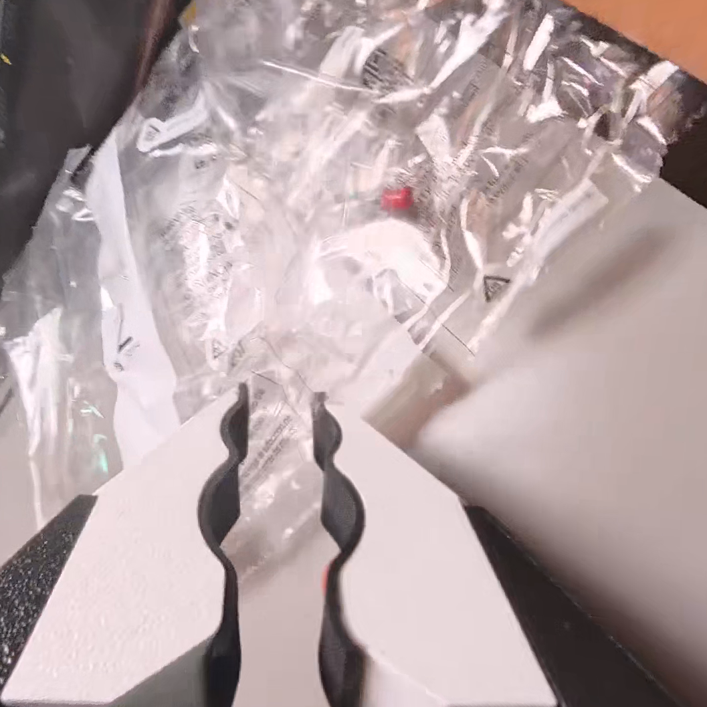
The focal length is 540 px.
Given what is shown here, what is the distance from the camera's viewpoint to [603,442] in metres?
0.140

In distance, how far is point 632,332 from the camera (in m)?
0.146

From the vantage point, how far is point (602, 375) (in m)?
0.146

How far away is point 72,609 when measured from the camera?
0.065 metres

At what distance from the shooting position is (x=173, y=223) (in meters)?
0.210

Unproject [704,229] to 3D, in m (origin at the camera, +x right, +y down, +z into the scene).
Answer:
(0.081, -0.026, 0.146)

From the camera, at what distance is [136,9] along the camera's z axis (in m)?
0.246

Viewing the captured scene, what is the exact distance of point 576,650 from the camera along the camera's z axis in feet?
0.222

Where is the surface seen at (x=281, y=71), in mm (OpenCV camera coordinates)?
(-27, -93, 204)

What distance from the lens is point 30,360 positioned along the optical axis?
0.289 m

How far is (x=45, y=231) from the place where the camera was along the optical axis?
0.287m

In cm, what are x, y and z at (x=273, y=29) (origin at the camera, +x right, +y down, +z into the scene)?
(-3.0, -11.1, 21.2)
